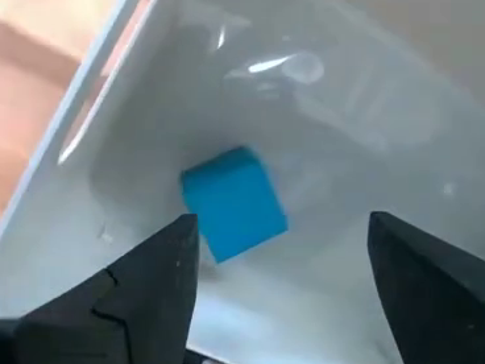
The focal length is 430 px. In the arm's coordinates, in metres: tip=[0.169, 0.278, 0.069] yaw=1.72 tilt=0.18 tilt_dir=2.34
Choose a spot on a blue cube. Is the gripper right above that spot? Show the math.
Blue cube: at (233, 205)
Going straight down, the gripper lands at: (260, 180)
Offset right in the picture ≈ -0.009 m
Offset up in the picture ≈ -0.009 m
Picture right, in the arm's axes = (cos(yaw), sin(yaw)) = (cos(1.72), sin(1.72)) = (-0.149, 0.989)
Picture up, in the arm's axes = (-sin(yaw), cos(yaw)) = (-0.989, -0.149)
Move = offset right · picture right + offset up · picture up = -0.009 · (-0.149, 0.989) + (-0.009) · (-0.989, -0.149) = (0.010, -0.008) m
Target = tip + move = (0.169, 0.278) + (0.010, -0.008) = (0.179, 0.270) m
Length of the move = √(0.010² + (-0.008)²) = 0.013 m
Lined up (within 0.02 m)? 0.013 < 0.02, so yes
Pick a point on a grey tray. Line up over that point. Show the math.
Grey tray: at (451, 116)
Going straight down, the gripper lands at: (260, 180)
Offset right in the picture ≈ 0.094 m
Offset up in the picture ≈ 0.014 m
Picture right, in the arm's axes = (cos(yaw), sin(yaw)) = (cos(1.72), sin(1.72)) = (-0.149, 0.989)
Picture up, in the arm's axes = (-sin(yaw), cos(yaw)) = (-0.989, -0.149)
Move = offset right · picture right + offset up · picture up = 0.094 · (-0.149, 0.989) + 0.014 · (-0.989, -0.149) = (-0.028, 0.091) m
Target = tip + move = (0.169, 0.278) + (-0.028, 0.091) = (0.141, 0.369) m
Length of the move = √((-0.028)² + 0.091²) = 0.095 m
Lined up before moving (within 0.02 m)? 0.095 ≥ 0.02, so no
